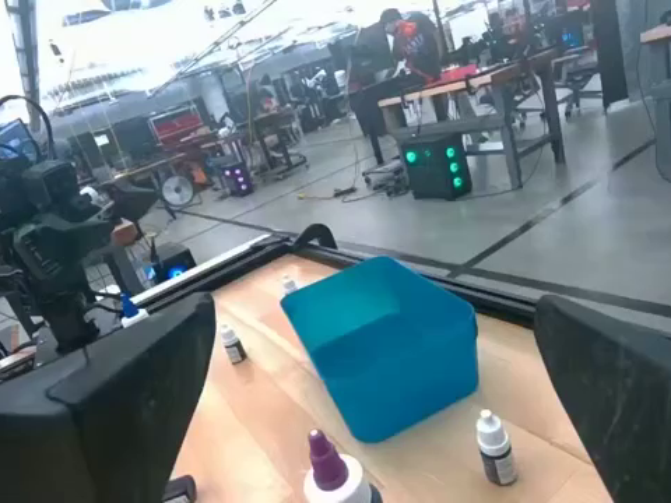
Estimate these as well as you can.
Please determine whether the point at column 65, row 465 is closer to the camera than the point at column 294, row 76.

yep

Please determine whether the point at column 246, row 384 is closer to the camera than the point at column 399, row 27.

yep

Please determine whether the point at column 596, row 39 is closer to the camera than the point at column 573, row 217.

nope

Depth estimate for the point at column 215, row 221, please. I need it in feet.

13.5 ft

